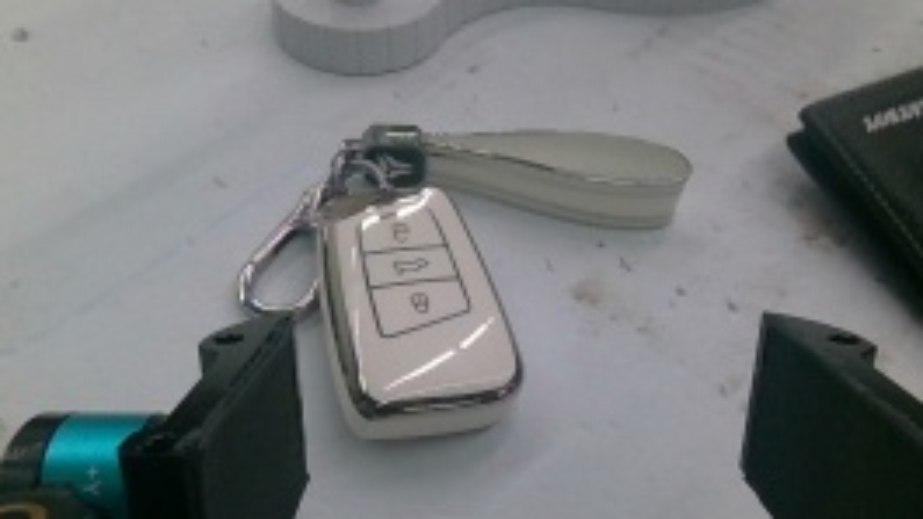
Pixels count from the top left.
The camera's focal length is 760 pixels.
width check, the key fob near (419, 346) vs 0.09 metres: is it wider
No
